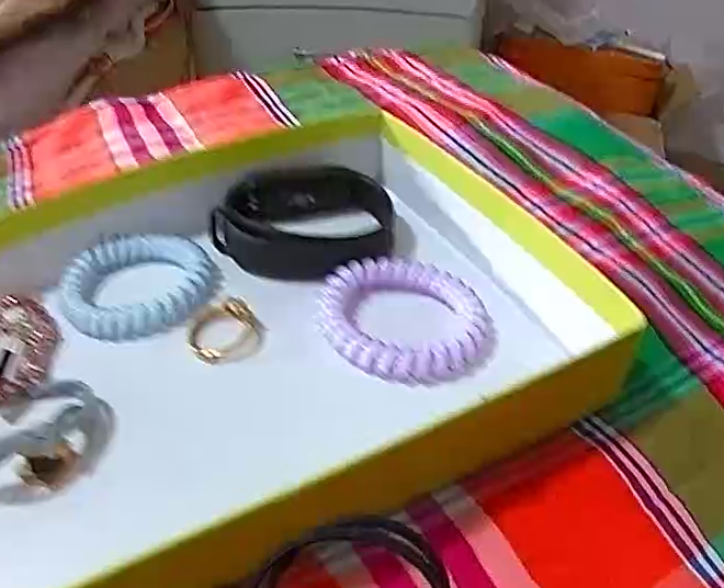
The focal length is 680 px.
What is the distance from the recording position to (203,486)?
16.8 cm

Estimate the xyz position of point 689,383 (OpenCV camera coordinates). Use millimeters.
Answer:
(107, 26, 203)

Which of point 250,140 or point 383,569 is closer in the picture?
point 383,569

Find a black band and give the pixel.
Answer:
[304,223]

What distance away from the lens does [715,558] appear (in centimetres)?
15.3

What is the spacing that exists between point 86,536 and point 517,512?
0.112 metres

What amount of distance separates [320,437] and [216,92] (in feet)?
0.796

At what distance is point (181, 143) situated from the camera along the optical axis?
318 mm

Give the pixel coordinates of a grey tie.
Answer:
(24, 437)

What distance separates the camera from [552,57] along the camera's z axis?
1.060m

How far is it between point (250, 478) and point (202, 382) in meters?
0.039

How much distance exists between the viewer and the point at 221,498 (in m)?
0.165

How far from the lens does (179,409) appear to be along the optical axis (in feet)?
0.617

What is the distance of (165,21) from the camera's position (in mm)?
865

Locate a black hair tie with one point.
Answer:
(331,568)

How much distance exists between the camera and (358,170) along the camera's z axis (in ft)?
0.914

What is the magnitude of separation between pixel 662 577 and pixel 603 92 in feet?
3.532

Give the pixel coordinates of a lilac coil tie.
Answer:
[405, 321]

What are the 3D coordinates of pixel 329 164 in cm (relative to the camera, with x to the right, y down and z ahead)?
(-1.4, -5.3, 27.1)

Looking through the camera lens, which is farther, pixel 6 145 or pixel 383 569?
pixel 6 145

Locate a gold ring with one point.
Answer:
(224, 335)

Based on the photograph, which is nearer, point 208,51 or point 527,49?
point 208,51

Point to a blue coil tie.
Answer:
(139, 283)
